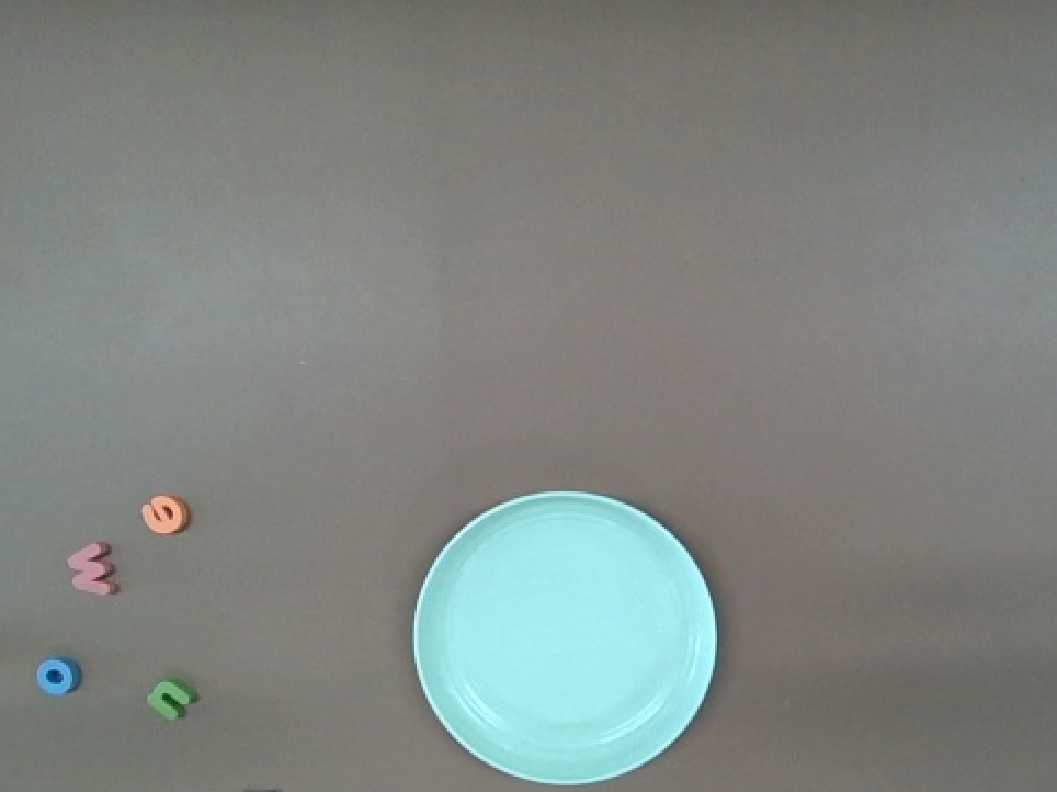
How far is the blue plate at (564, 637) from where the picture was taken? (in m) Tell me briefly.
Seen from the camera, the blue plate at (564, 637) lies at a depth of 0.58 metres.
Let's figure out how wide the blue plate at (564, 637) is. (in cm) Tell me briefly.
To fit around the blue plate at (564, 637), the fingers should spread 20 centimetres.
